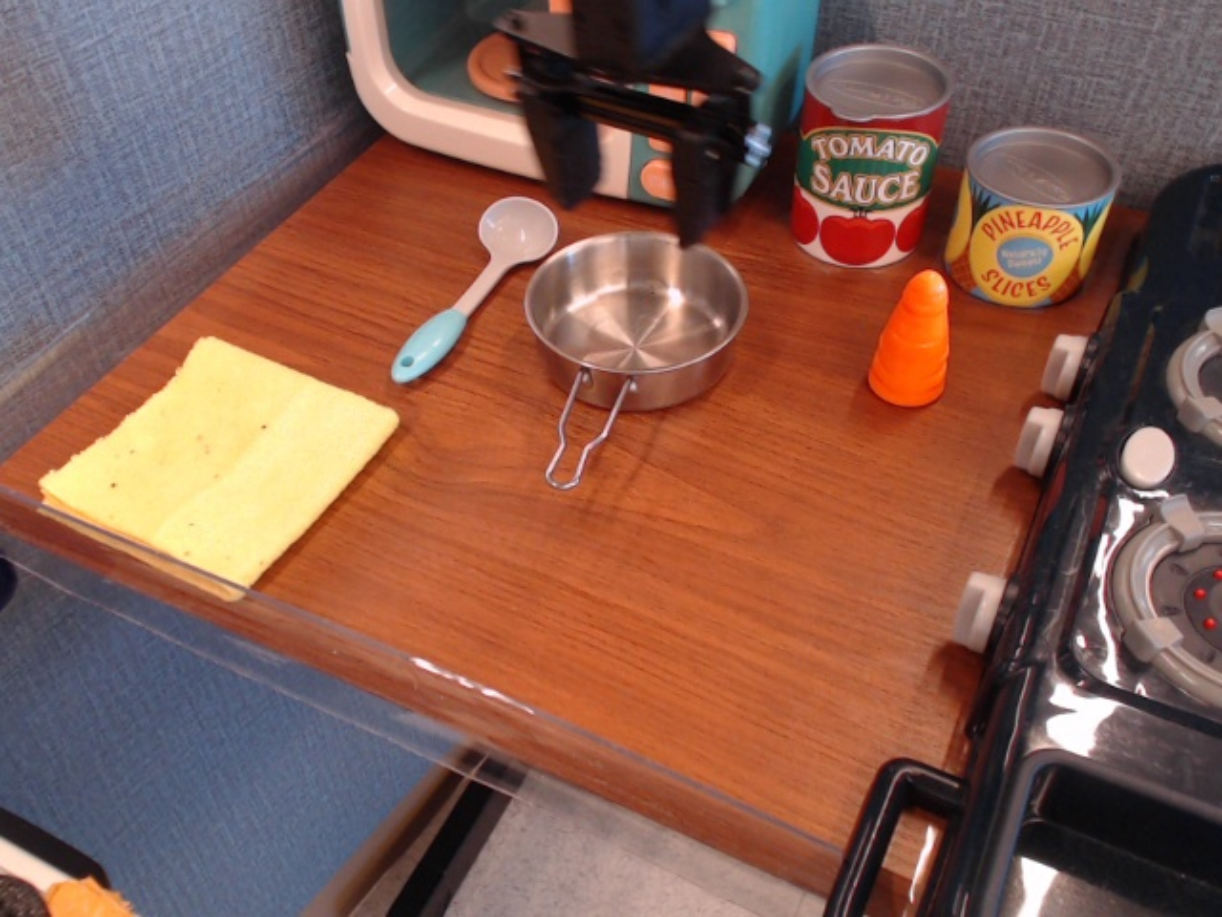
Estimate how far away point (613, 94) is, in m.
0.397
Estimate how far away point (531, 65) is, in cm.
40.3
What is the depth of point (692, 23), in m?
0.383
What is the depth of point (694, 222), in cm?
39.8
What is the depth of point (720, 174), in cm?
38.4
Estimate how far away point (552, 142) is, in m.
0.411
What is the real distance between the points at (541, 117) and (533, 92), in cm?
0.9
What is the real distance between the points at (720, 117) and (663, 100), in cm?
3.0
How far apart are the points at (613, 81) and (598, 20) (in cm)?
2.0
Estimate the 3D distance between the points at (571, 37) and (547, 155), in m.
0.052
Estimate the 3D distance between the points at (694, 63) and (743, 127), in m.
0.026
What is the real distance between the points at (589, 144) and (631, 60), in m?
0.066
